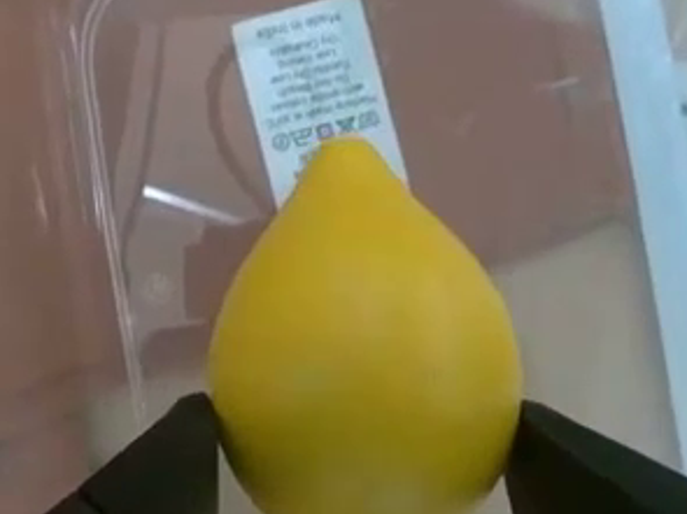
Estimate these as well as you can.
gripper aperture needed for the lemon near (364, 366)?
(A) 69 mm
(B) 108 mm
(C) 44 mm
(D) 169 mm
(C)
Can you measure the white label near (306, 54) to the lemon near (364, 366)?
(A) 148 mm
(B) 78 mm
(B)
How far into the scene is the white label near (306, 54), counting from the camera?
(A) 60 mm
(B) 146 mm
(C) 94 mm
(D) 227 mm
(B)
